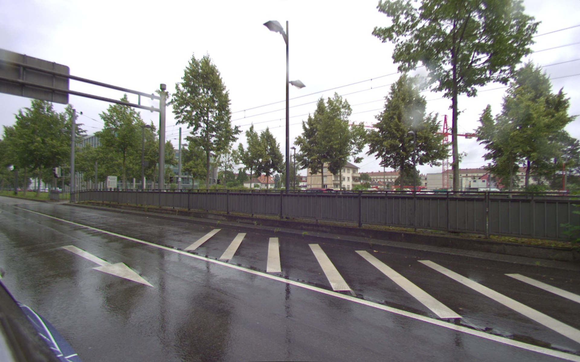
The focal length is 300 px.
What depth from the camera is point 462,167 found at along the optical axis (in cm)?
694

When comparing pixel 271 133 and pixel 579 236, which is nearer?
pixel 579 236

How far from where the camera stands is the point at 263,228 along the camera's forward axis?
1004 centimetres

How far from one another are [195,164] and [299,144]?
94.4 feet

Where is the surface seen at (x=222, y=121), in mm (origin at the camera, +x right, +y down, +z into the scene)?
(-2980, -2689, 14203)

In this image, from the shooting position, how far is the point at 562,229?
536 cm

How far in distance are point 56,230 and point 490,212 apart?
13116 millimetres

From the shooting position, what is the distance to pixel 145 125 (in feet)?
69.3

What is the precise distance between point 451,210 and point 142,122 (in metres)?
20.6

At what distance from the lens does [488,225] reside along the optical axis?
610cm

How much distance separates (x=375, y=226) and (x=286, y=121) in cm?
442

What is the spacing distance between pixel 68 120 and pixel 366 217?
37.0 meters

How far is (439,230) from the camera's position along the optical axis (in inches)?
262

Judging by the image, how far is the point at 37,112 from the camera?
3187 cm

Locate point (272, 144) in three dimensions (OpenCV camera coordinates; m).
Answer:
(-1.83, -4.88, 42.68)

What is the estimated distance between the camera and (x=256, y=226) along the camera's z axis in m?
10.3

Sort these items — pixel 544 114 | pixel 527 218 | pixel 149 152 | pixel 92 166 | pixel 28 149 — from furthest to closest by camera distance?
pixel 92 166 > pixel 149 152 > pixel 28 149 > pixel 544 114 > pixel 527 218

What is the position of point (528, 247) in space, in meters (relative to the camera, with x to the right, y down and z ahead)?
(4.48, 1.21, 5.55)

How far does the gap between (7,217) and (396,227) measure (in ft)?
62.4

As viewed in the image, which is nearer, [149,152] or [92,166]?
[149,152]

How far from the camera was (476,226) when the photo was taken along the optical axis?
6.19 metres

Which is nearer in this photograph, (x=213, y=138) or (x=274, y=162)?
(x=213, y=138)

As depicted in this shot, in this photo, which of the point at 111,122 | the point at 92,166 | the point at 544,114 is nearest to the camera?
the point at 544,114
